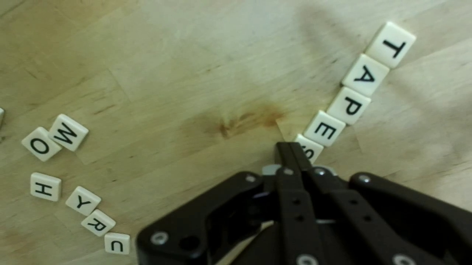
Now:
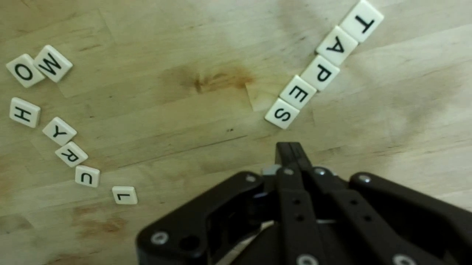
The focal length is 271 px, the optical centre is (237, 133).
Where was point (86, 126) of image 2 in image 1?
[109, 190]
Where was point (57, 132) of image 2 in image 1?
[81, 202]
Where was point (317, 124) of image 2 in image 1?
[364, 151]
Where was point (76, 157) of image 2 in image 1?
[103, 226]
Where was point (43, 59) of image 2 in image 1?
[58, 130]
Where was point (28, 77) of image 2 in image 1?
[45, 151]
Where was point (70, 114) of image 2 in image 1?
[92, 181]
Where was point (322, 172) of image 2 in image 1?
on the gripper
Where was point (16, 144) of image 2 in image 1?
[41, 220]
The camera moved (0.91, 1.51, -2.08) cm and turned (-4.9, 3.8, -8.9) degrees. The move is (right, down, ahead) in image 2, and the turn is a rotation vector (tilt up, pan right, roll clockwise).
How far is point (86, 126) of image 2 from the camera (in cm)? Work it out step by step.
Same point in image 1: (109, 190)
Lens distortion: small
Without the rotation = (109, 190) rotated by (4.9, -3.8, 8.9) degrees = (82, 146)
Disparity in y = 146 − 126 = 20 px
Pixels from centre = 146 − 133 = 13 px
Depth = (focal length × move down − pixels from centre × move ahead) / disparity = (271 × 1.51 − 13 × (-2.08)) / 20 = (409.21 − (-27.04)) / 20 = 436.25 / 20 = 21.8 cm
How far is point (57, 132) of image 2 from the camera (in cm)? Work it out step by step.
Same point in image 1: (81, 202)
Lens distortion: small
Without the rotation = (81, 202) rotated by (4.9, -3.8, 8.9) degrees = (51, 153)
Disparity in y = 153 − 132 = 21 px
Pixels from centre = 153 − 133 = 20 px
Depth = (focal length × move down − pixels from centre × move ahead) / disparity = (271 × 1.51 − 20 × (-2.08)) / 21 = (409.21 − (-41.6)) / 21 = 450.81 / 21 = 21.5 cm
